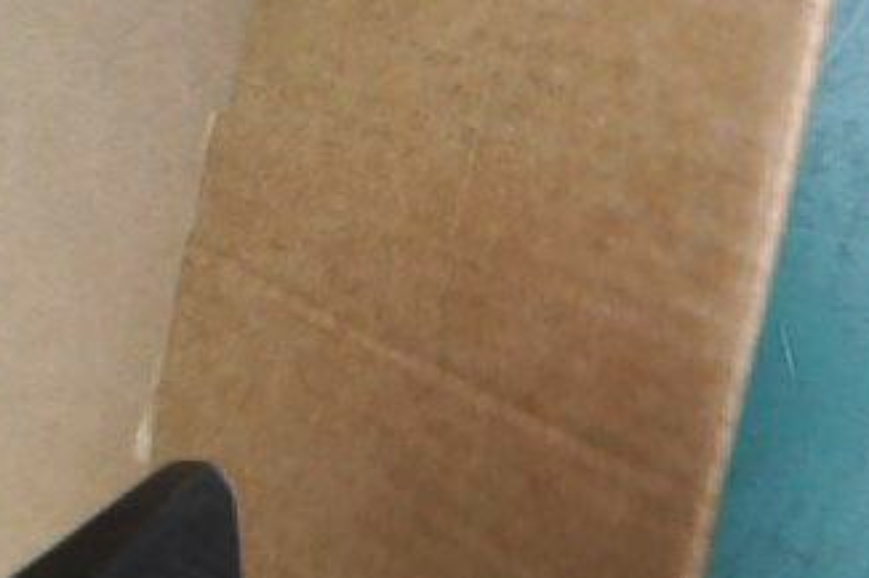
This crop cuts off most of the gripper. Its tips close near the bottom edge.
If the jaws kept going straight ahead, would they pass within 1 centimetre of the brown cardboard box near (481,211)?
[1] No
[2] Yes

[1]

